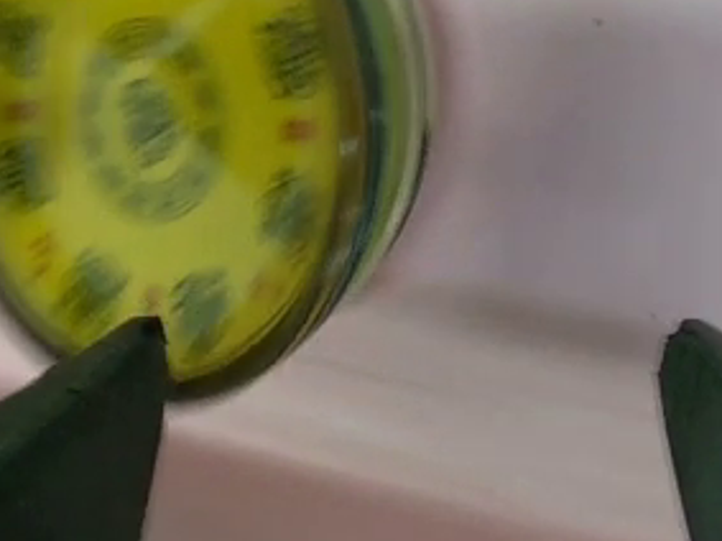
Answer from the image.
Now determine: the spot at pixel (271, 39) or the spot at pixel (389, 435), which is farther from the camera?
spot at pixel (389, 435)
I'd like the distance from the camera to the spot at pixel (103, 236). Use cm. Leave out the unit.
28.8
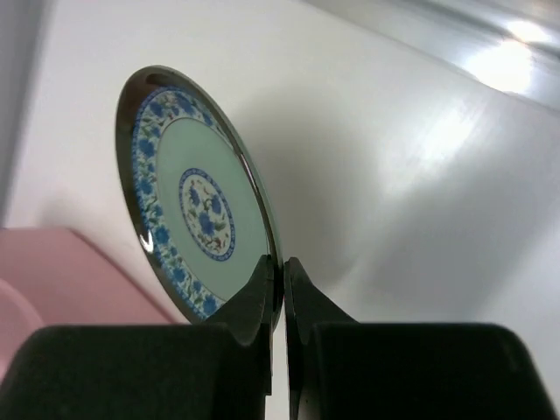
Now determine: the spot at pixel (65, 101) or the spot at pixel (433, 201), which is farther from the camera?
spot at pixel (65, 101)
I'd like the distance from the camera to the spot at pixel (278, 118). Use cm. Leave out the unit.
27.3
